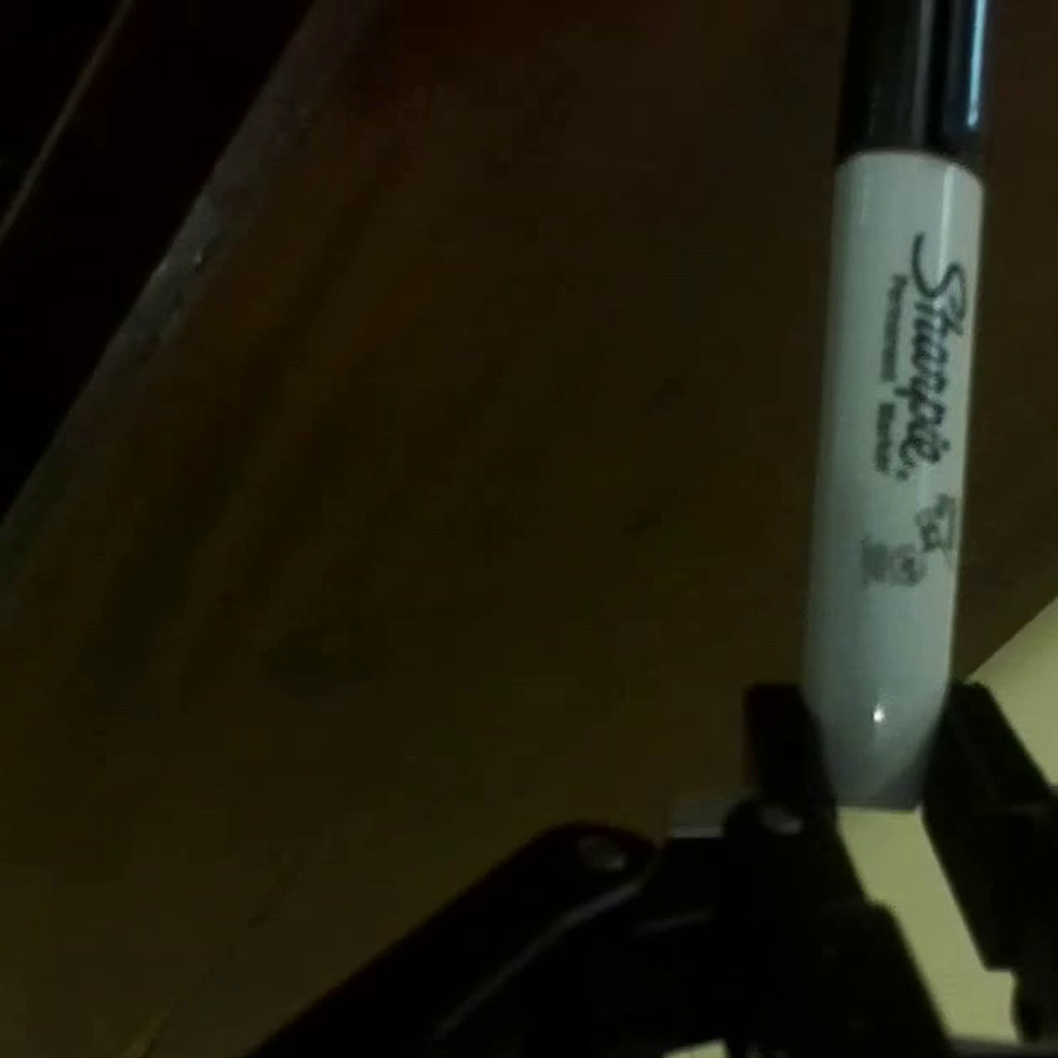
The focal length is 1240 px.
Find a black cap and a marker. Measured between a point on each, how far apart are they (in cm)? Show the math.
Black cap: pixel (910, 76), depth ≈ 15.2 cm
Marker: pixel (900, 424), depth ≈ 15.5 cm
Gap in the image plane ≈ 4.2 cm
Depth gap = 15.5 - 15.2 = 0.3 cm
Straight-line distance = √(gap in the image plane² + depth gap²) = √(4.2² + 0.3²) = 4.2 cm
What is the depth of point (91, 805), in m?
0.264
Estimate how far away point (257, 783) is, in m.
0.281
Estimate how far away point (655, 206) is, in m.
0.211
